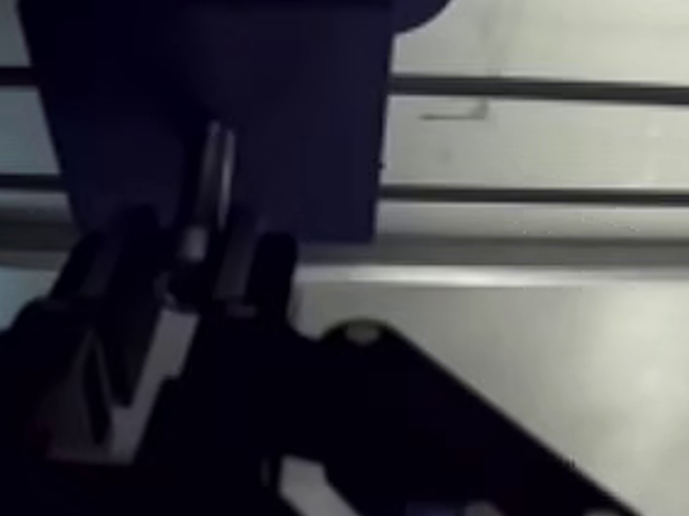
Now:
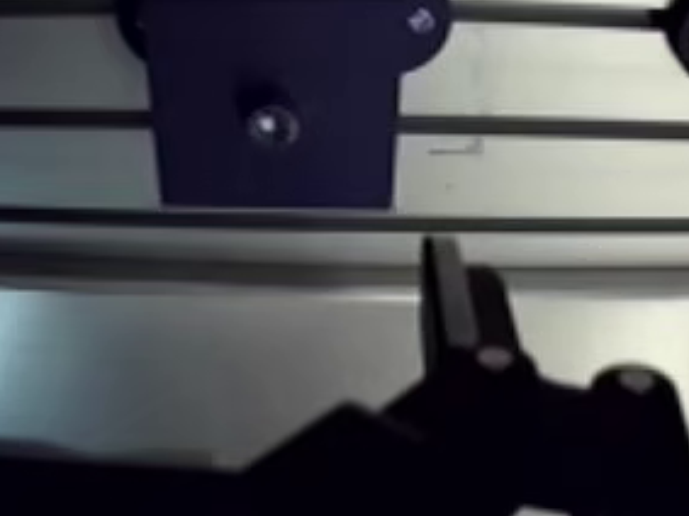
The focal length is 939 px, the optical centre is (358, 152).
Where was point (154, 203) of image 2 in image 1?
hidden
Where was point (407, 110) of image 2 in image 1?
[399, 71]
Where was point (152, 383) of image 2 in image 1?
hidden
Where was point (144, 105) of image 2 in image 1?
hidden
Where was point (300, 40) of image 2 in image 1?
[242, 34]
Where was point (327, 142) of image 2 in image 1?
[284, 157]
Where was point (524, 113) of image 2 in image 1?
[543, 74]
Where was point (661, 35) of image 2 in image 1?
out of view
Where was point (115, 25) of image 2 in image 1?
out of view
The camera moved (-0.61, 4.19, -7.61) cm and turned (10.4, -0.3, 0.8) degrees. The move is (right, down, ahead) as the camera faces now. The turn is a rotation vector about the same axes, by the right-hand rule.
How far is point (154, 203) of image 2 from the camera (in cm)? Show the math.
Same point in image 1: hidden, so can't triangulate
Estimated depth ≈ 38.3 cm
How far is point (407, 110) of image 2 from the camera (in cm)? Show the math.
Same point in image 1: (399, 71)
Lens distortion: small
Corrected for the turn = (399, 71) rotated by (-10.4, 0.3, -0.8) degrees = (404, 241)
Disparity in y = 241 - 110 = 131 px
Pixels from centre = 241 - 152 = 89 px
Depth = (focal length * move down - pixels from centre * move ahead) / disparity = (939 * 4.19 - 89 * (-7.61)) / 131 = (3934.41 - (-677.29)) / 131 = 4611.7 / 131 = 35.2 cm
